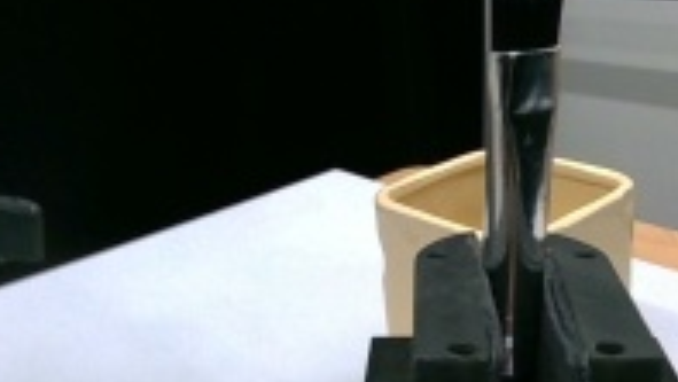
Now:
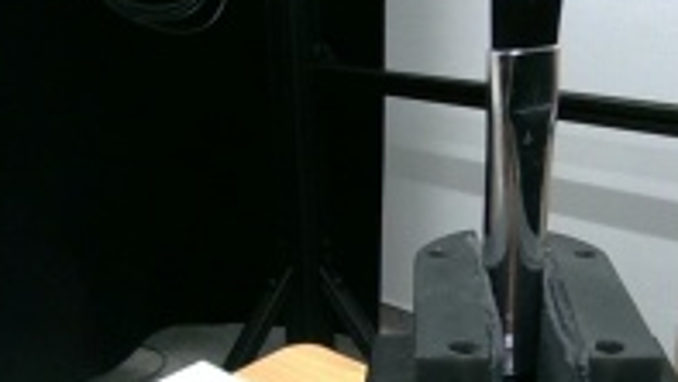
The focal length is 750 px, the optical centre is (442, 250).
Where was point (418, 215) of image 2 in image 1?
hidden
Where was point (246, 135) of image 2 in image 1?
[356, 45]
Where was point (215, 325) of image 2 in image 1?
hidden
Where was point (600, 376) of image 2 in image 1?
on the gripper
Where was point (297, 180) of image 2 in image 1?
[405, 82]
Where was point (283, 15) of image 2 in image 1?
out of view
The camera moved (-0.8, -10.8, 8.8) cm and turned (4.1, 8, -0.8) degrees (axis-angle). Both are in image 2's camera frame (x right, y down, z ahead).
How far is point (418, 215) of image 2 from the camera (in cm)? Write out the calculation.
In image 1: hidden, so can't triangulate
Depth by eye ≈ 174.5 cm
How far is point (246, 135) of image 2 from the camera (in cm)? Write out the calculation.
In image 1: (356, 45)
Lens distortion: small
With the camera's turn undone = (356, 45) rotated by (-4.1, -8, 0.8) degrees = (252, 95)
Parallax in y = 95 - 135 = -40 px
Pixels from centre = 95 - 250 = -155 px
Depth = (focal length · move down - pixels from centre · move ahead) / parallax = (750 · (-10.8) - (-155) · 8.8) / (-40) = (-8100 - (-1364)) / (-40) = -6736 / (-40) = 168.4 cm
